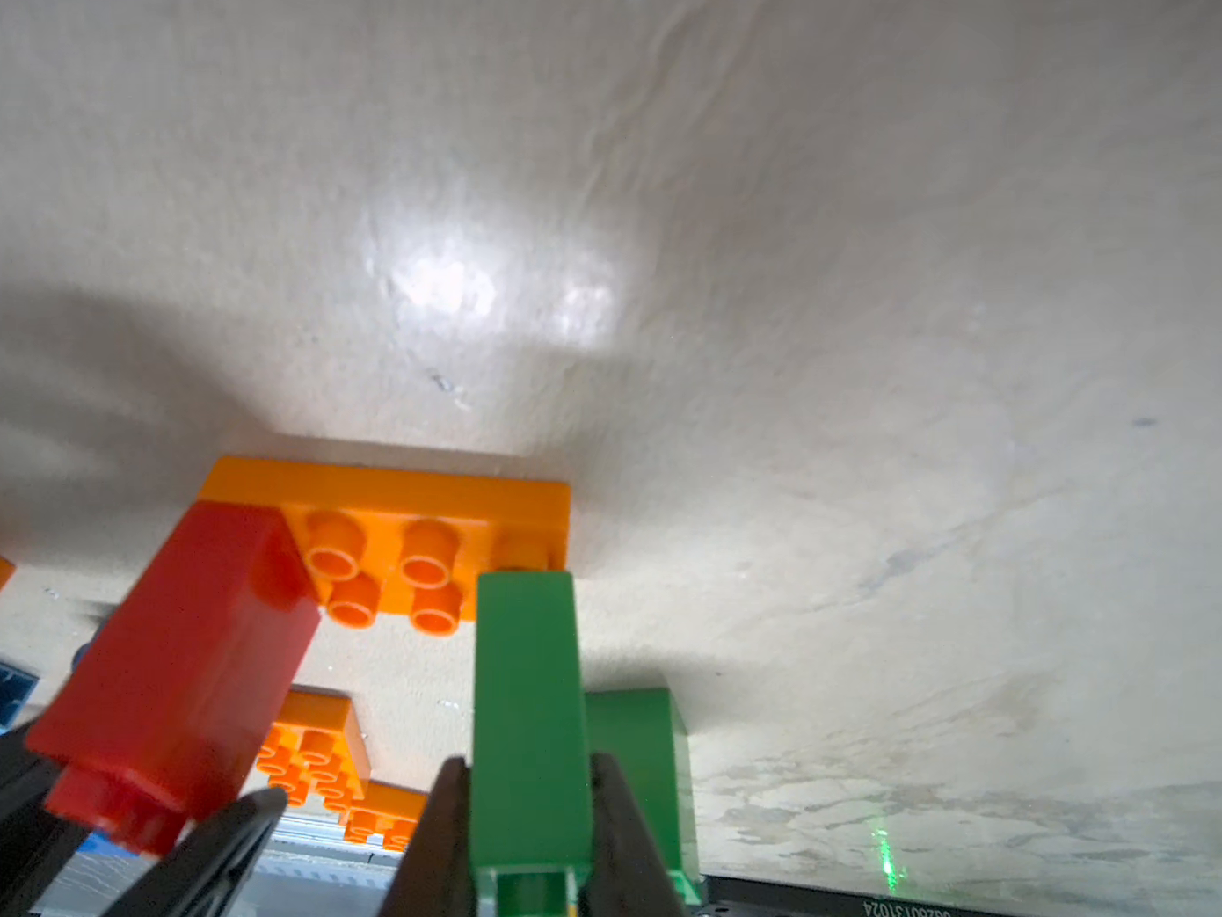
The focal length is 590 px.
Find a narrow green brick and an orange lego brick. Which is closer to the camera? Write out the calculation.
Narrow green brick: at (533, 807), depth ≈ 7.4 cm
Orange lego brick: at (398, 536), depth ≈ 10.3 cm
Depths: 7.4 < 10.3
Closer: narrow green brick
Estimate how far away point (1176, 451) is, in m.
0.087
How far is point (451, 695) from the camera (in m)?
0.171
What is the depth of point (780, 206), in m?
0.068
